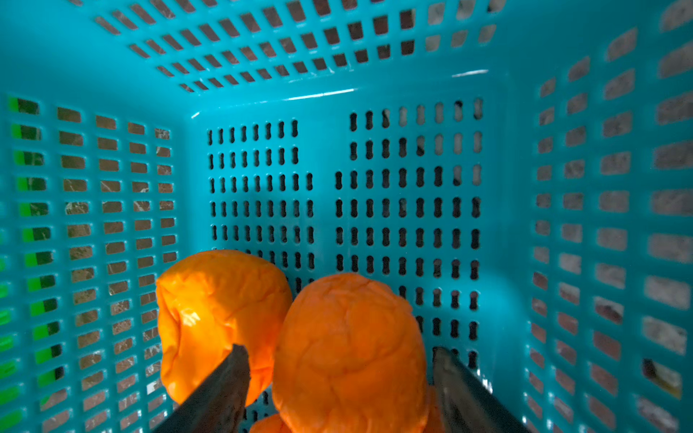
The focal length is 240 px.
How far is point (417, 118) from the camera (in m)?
0.127
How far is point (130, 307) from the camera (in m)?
0.143
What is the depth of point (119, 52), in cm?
11.6
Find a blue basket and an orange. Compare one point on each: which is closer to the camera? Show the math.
Blue basket: at (451, 148), depth ~ 12.1 cm
Orange: at (350, 363), depth ~ 8.5 cm
Comparison: 8.5 < 12.1
Answer: orange
